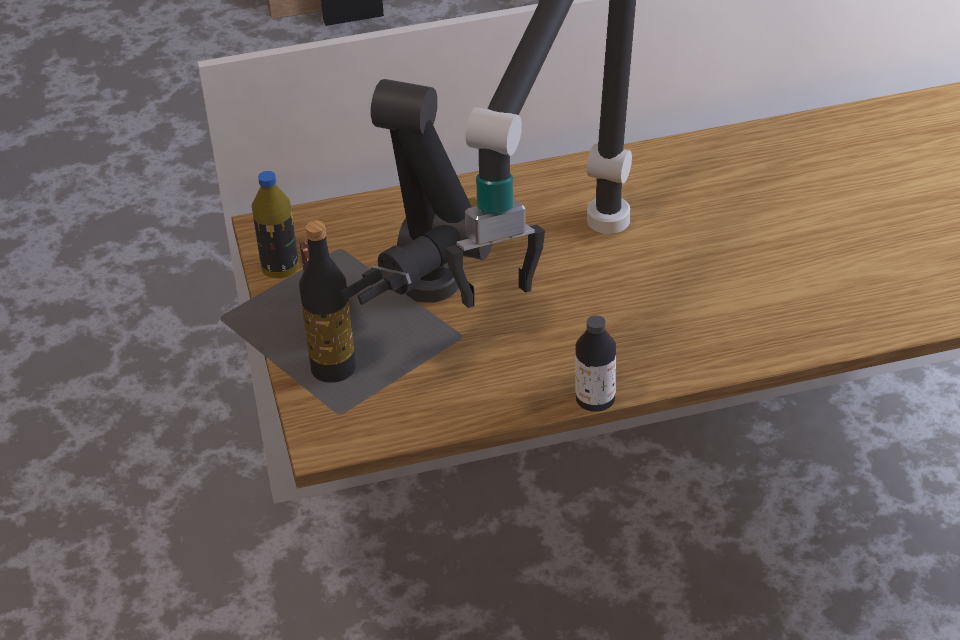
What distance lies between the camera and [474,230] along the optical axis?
8.409 feet

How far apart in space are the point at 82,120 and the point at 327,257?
2.44m

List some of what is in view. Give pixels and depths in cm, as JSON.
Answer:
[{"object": "bottle", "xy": [326, 311], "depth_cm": 277.7}]

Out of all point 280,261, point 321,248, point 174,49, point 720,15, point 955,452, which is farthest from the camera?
point 174,49

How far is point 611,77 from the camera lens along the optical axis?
2978 millimetres

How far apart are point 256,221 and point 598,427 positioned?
46.94 inches

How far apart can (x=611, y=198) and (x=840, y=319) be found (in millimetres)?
464

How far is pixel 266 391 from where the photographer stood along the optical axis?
3.60m

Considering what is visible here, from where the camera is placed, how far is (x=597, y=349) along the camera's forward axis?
8.947 ft

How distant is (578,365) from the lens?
108.74 inches

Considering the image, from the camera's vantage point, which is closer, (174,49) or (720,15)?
(720,15)

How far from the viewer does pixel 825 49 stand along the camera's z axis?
3.39 metres

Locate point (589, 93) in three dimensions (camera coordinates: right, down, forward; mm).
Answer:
(209, -433, 3316)

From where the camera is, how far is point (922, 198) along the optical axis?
10.471ft

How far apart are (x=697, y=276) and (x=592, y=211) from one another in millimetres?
235

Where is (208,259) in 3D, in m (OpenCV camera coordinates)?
(-0.699, -0.156, 4.464)

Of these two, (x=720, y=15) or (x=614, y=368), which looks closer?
(x=614, y=368)

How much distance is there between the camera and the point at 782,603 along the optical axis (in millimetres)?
3555
